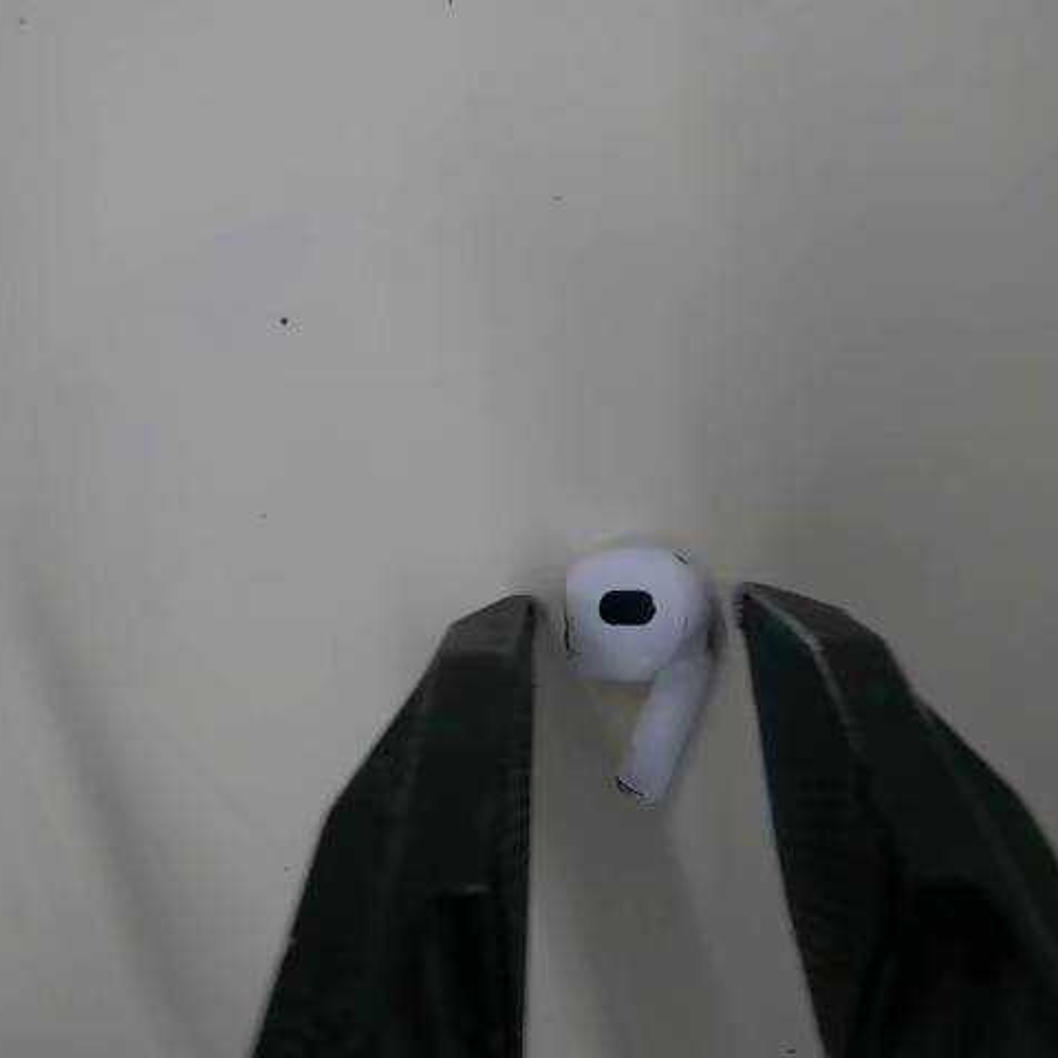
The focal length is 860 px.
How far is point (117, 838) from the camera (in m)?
0.113
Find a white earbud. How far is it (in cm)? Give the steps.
Pixel: (638, 600)
Edges: (638, 547), (638, 796)
Size in pixels = 796 - 547 = 249 px
Actual size ~ 3.0 cm
Distance from the camera = focal length * actual size / size in pixels = 860 * 3.0 / 249 = 10.4 cm
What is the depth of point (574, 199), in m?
0.096
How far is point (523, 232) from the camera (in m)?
0.096
